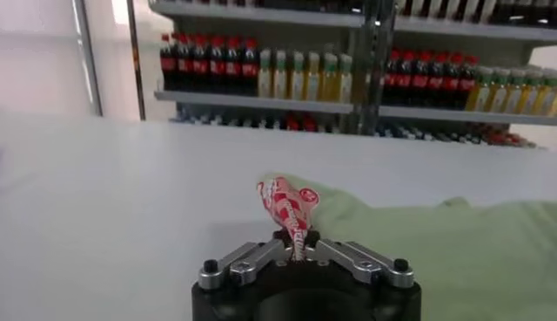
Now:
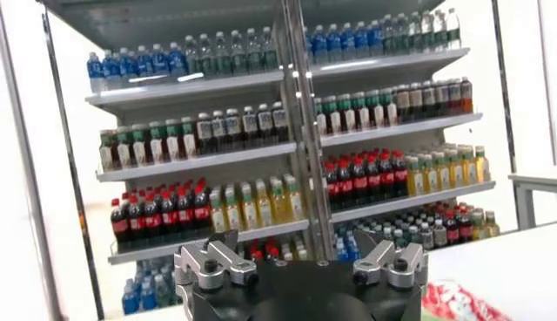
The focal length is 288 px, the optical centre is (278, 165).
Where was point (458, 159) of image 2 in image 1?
[538, 83]
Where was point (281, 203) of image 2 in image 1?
[330, 81]
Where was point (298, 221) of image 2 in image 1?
[342, 104]
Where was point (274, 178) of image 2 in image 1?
[330, 52]
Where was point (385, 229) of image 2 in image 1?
[426, 137]
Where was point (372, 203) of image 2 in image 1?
[424, 106]
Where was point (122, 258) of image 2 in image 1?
[167, 96]
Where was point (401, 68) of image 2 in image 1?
out of view
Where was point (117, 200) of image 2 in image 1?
[167, 36]
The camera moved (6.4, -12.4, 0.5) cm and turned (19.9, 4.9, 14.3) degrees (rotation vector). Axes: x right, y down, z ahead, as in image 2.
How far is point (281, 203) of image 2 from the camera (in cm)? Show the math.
Match in image 1: (330, 81)
Lens distortion: small
Without the rotation = (330, 81) rotated by (-19.9, -4.9, -14.3) degrees = (294, 176)
Shift in y = 176 - 203 = -27 px
Pixels from centre = 176 - 165 = 11 px
Depth = (focal length * move down - pixels from centre * move ahead) / shift = (288 * (-12.4) - 11 * 0.5) / (-27) = (-3571.2 - 5.5) / (-27) = -3576.7 / (-27) = 132.5 cm
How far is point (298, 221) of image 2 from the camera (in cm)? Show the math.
Match in image 1: (342, 104)
Lens distortion: small
Without the rotation = (342, 104) rotated by (-19.9, -4.9, -14.3) degrees = (311, 194)
Shift in y = 194 - 221 = -27 px
Pixels from centre = 194 - 165 = 29 px
Depth = (focal length * move down - pixels from centre * move ahead) / shift = (288 * (-12.4) - 29 * 0.5) / (-27) = (-3571.2 - 14.5) / (-27) = -3585.7 / (-27) = 132.8 cm
